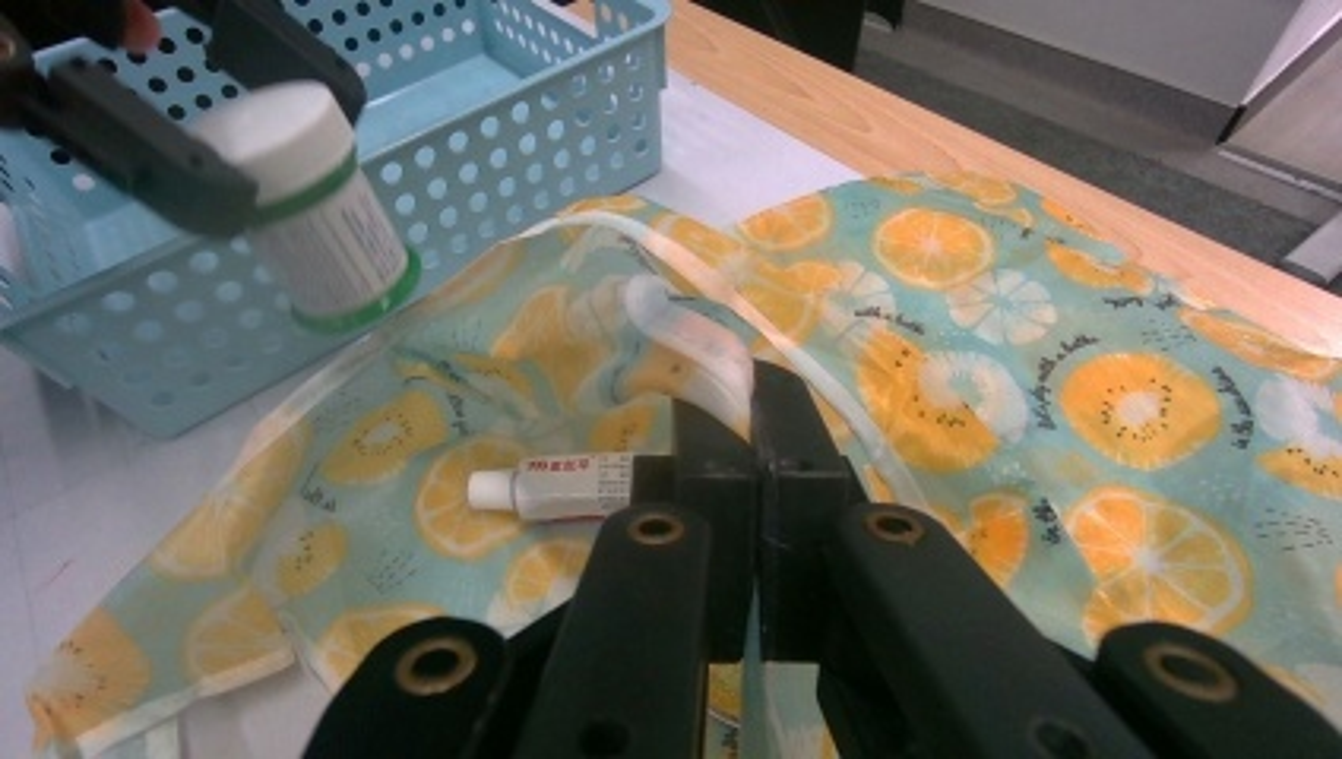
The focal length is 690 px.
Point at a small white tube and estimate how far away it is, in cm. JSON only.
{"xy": [555, 482], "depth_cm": 23.3}
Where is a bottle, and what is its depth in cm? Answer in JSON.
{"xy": [321, 197], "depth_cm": 16.7}
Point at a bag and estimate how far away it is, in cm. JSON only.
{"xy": [1017, 317], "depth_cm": 27.5}
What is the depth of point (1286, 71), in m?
1.33
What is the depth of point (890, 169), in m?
0.38
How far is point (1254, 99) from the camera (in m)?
1.29
